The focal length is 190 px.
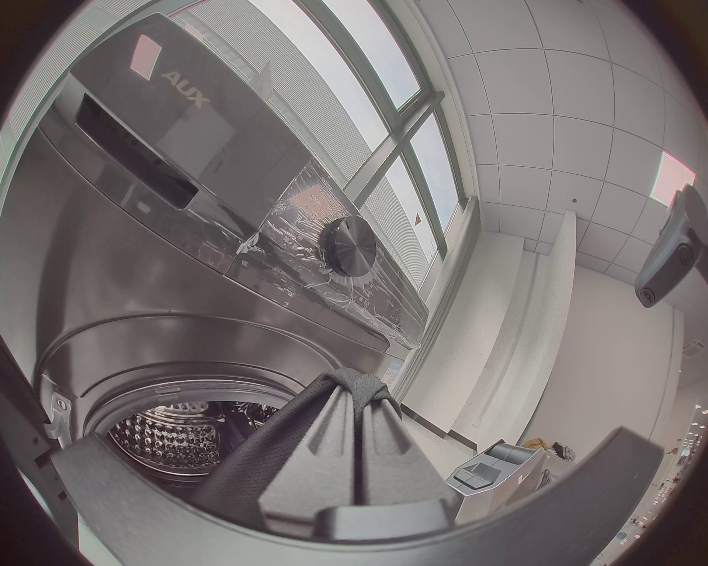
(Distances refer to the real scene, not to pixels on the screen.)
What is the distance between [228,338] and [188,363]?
0.04 metres

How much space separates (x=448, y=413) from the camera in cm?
183.9

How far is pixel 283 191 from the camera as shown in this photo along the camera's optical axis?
0.424 feet

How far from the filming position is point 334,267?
0.17 metres

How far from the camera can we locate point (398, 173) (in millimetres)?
1313

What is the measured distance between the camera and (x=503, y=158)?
1425mm

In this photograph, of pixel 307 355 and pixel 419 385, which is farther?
pixel 419 385

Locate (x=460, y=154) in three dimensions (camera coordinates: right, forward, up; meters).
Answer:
(1.168, 1.704, 1.412)

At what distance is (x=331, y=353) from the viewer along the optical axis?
0.721ft

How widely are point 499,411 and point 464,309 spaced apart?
1.38 meters

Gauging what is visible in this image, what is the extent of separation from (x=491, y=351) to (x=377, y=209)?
2223 millimetres

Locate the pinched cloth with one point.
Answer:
(358,382)

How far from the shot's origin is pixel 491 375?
1905 millimetres

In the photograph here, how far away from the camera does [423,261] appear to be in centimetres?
200.9

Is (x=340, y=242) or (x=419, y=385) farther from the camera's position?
(x=419, y=385)

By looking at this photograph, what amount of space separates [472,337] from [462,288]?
675 mm

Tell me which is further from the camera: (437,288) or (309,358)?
(437,288)

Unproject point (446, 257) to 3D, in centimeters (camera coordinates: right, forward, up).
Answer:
(106.5, 208.8, 29.3)
